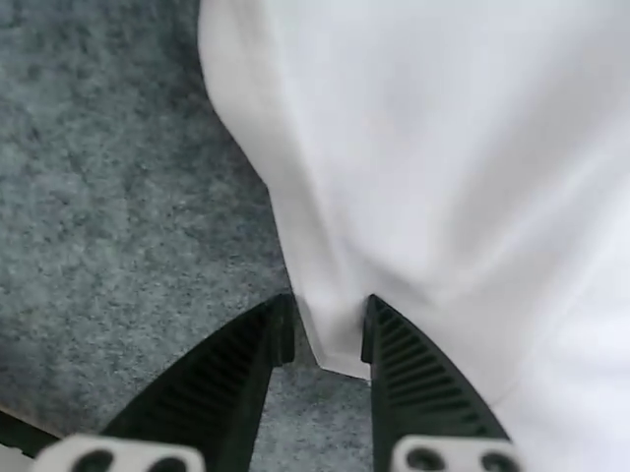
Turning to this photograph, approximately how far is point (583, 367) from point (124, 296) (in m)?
0.132

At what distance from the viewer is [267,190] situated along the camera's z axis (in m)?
0.110

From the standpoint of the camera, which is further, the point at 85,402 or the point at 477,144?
the point at 85,402

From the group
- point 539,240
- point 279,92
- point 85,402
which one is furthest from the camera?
point 85,402

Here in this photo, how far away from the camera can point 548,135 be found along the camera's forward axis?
10.2 centimetres

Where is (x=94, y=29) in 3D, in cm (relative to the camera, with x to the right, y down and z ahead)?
(-4.8, -4.3, 9.2)

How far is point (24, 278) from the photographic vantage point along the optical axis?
0.124m

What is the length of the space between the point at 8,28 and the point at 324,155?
71 millimetres

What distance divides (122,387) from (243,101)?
10.4 centimetres

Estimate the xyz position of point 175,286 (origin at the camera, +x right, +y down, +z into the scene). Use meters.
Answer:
(-0.042, 0.014, 0.125)

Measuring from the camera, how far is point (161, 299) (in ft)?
0.416

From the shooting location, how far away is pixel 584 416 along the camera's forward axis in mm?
136

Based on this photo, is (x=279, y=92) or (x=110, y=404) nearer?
(x=279, y=92)

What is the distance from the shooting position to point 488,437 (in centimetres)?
8.0

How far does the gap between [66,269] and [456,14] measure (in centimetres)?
11.6

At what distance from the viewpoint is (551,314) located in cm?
11.9

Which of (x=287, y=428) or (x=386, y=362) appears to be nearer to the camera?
(x=386, y=362)

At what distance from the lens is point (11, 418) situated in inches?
5.99

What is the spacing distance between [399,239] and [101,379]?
0.344 ft

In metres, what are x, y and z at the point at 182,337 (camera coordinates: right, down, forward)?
(-0.043, 0.030, 0.133)

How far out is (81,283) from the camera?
0.124m

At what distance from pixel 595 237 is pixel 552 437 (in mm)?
69

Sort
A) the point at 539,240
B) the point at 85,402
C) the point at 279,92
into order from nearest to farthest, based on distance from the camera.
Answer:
the point at 279,92 < the point at 539,240 < the point at 85,402
